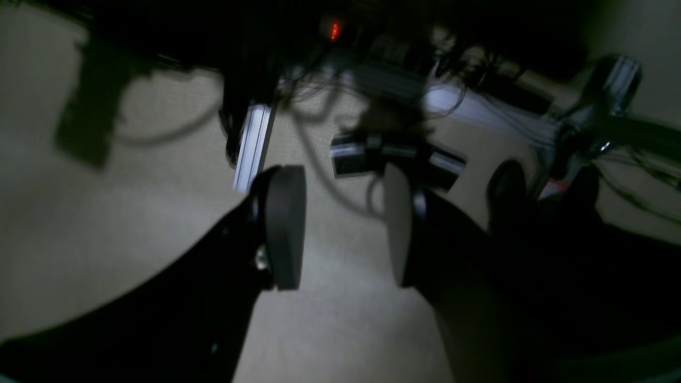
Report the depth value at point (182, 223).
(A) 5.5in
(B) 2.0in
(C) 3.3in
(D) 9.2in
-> D
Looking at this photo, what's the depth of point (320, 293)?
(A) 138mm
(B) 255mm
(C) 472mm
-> B
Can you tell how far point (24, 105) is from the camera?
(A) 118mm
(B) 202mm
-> B
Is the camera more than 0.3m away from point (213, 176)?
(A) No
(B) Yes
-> A
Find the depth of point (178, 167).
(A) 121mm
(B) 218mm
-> B
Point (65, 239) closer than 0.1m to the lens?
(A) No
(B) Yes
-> A
